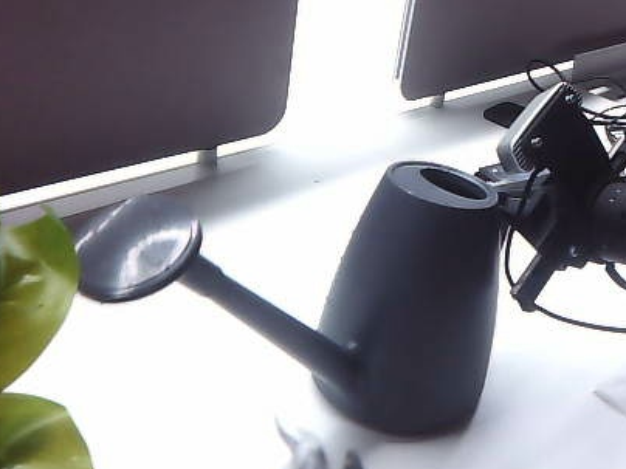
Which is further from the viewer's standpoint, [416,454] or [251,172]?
[251,172]

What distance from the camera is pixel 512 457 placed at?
1.657ft

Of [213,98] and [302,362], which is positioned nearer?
[302,362]

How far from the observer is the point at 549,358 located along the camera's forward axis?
1.953 feet

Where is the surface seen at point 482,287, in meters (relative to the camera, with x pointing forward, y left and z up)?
(0.476, -0.116, -0.037)

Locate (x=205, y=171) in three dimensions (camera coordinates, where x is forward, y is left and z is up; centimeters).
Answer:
(81.1, 12.0, 7.2)

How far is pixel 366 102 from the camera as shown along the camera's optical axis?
1.03 m

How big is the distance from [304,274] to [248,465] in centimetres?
21.4

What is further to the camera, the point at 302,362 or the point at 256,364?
the point at 256,364

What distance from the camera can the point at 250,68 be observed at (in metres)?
0.78

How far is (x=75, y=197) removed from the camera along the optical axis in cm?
73.9

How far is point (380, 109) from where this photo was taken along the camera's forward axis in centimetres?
101.1

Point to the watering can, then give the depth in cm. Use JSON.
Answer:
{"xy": [411, 287], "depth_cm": 46.3}

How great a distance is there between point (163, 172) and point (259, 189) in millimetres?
107

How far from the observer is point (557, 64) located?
1.20 meters

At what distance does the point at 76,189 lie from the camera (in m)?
0.75

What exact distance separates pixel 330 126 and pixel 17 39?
0.43m

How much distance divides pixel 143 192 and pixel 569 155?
461 mm
